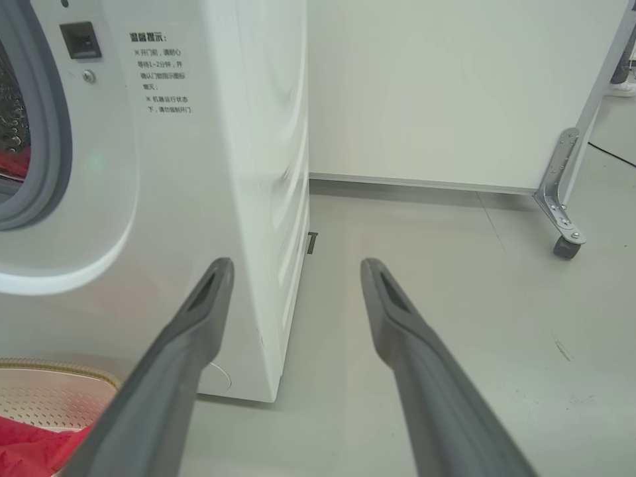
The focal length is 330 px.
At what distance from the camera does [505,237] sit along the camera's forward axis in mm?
833

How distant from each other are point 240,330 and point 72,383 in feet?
0.776

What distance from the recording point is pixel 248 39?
241 mm

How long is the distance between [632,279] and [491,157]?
1.279 ft

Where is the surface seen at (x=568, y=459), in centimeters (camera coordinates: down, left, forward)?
(29.6, -33.7, 43.3)

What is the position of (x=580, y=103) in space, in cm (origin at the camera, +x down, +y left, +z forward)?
(-27.0, -52.5, 70.9)

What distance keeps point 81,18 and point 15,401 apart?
0.480m

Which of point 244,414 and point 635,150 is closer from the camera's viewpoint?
point 244,414

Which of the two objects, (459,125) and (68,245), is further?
(459,125)

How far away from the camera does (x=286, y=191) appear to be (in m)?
0.437

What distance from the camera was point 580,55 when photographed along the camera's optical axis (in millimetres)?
657

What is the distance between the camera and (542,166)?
798mm

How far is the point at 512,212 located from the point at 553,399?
0.541 meters

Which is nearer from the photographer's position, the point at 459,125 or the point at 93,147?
the point at 93,147

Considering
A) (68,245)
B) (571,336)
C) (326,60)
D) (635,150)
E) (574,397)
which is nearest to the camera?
(68,245)

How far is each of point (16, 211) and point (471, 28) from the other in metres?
0.767

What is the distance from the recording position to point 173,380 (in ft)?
0.206

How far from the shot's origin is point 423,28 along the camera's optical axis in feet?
2.144

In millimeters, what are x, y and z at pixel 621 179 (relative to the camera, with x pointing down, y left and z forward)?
(-185, -949, 1097)

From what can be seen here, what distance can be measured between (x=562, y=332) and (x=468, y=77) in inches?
20.37

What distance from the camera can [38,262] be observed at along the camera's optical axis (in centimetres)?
32.0

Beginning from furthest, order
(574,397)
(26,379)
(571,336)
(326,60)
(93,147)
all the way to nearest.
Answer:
1. (326,60)
2. (571,336)
3. (574,397)
4. (26,379)
5. (93,147)

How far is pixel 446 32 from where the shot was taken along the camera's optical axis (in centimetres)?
65.4
